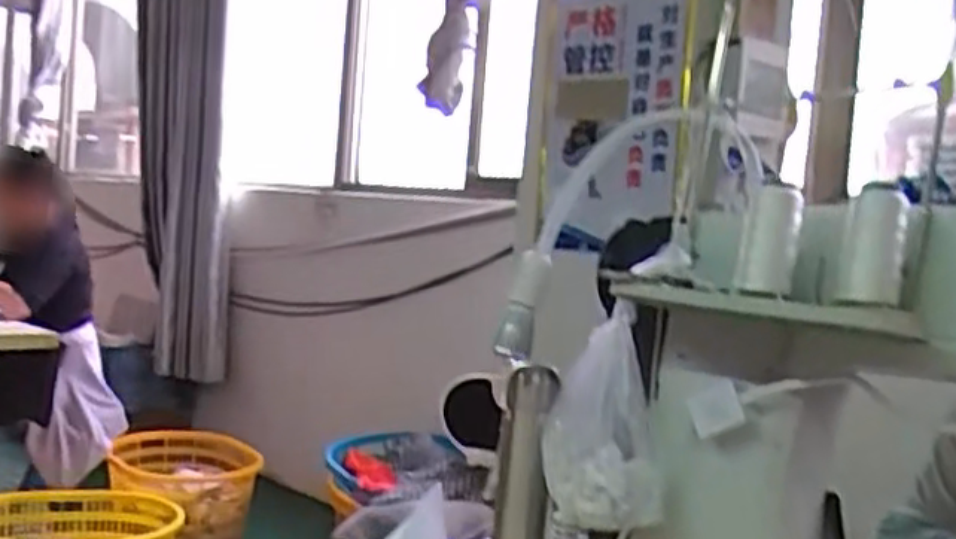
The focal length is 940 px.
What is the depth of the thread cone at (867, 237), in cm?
82.6
